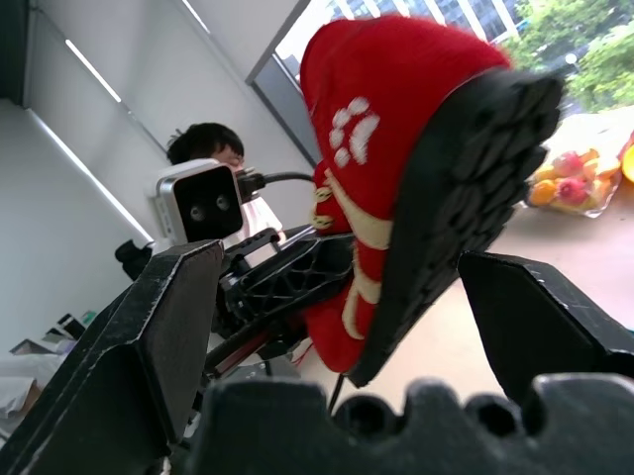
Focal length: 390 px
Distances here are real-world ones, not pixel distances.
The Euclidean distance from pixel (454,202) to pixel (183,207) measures 13.9 cm.
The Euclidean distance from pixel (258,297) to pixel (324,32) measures 10.3 cm.
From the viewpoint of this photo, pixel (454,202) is 8.9 cm away.
